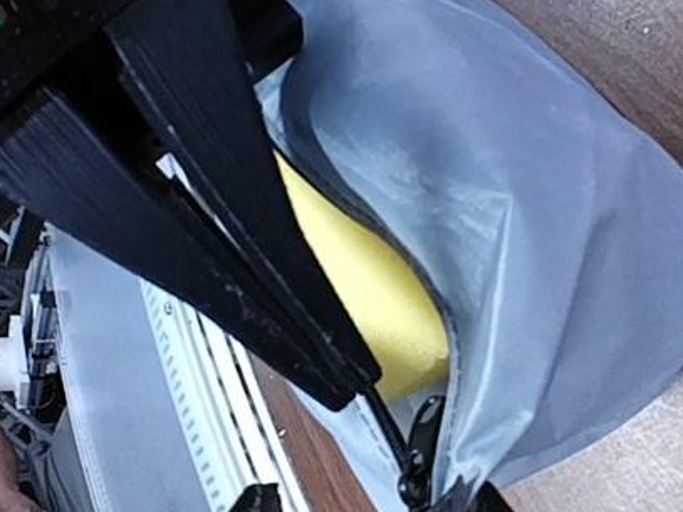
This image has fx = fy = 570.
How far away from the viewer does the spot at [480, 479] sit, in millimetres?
85
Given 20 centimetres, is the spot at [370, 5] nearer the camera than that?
yes
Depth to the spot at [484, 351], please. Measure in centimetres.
8.7
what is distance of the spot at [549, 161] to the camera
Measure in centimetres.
9.5
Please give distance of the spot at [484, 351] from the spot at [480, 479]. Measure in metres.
0.021
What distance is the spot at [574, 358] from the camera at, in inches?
3.8
